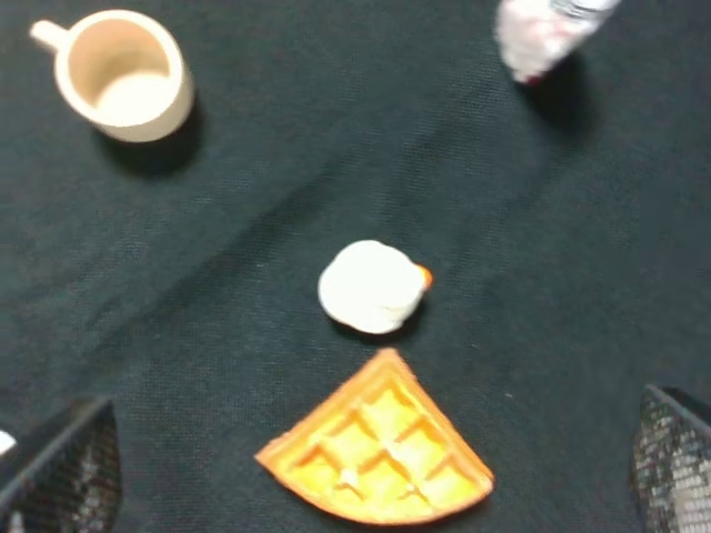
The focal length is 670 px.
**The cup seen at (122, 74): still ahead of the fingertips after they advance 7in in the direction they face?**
Yes

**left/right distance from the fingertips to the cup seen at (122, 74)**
Left 11.7cm

